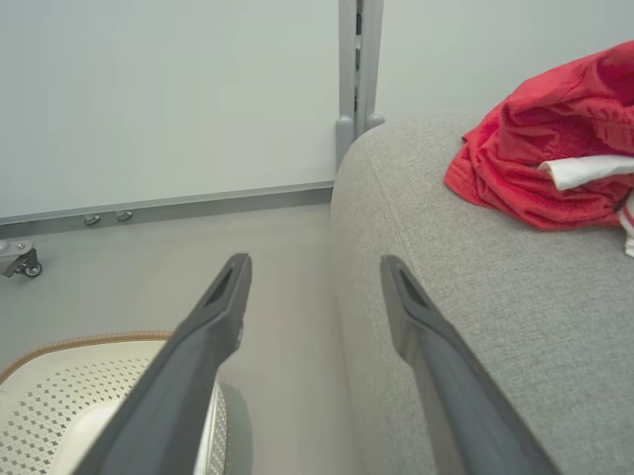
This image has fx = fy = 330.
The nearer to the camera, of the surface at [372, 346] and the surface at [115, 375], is the surface at [372, 346].
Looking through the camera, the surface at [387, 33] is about 59.1 centimeters away.
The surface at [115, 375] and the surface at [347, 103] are 63.3 centimeters apart.
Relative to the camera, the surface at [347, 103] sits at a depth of 67.1 centimeters.
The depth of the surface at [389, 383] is 23.6 centimeters.
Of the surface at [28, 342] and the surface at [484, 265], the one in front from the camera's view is the surface at [484, 265].
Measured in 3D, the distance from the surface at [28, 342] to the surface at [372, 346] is 67.4 centimeters.
